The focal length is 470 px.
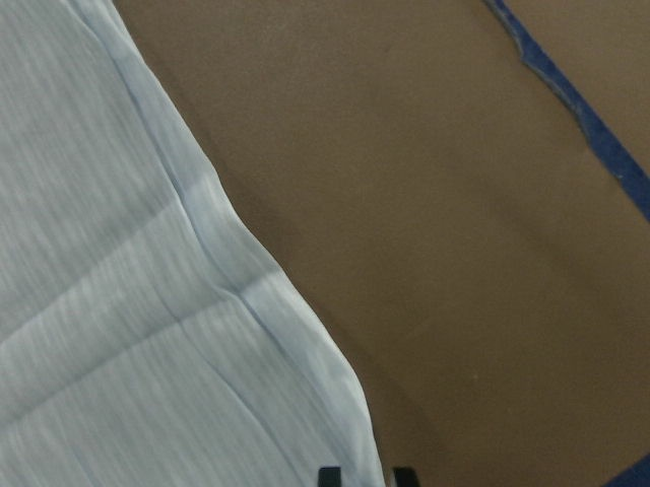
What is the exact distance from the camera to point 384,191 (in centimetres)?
17.8

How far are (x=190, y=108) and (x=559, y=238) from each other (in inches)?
5.93

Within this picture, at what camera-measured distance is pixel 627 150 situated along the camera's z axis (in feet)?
0.564

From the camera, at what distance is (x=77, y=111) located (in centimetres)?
19.4

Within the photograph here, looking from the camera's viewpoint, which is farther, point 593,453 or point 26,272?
point 26,272

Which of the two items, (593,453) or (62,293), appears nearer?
(593,453)

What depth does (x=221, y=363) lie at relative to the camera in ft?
0.568

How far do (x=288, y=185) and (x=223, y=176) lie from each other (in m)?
0.026

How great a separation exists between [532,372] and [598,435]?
29 millimetres

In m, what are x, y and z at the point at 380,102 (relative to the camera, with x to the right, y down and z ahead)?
(0.021, -0.054, 0.184)

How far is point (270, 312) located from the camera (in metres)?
0.173

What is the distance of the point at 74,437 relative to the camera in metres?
0.174

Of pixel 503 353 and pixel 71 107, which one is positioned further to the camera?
pixel 71 107

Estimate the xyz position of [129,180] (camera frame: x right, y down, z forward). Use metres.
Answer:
(-0.078, -0.025, 0.187)

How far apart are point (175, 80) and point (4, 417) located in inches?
5.75

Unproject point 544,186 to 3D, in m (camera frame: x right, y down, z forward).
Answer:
(0.081, -0.021, 0.173)

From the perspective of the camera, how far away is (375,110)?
0.602 ft

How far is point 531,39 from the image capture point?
0.181 metres

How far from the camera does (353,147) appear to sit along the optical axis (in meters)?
0.182

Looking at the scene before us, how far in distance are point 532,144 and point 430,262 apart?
0.194 ft

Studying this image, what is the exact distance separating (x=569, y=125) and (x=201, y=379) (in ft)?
0.547
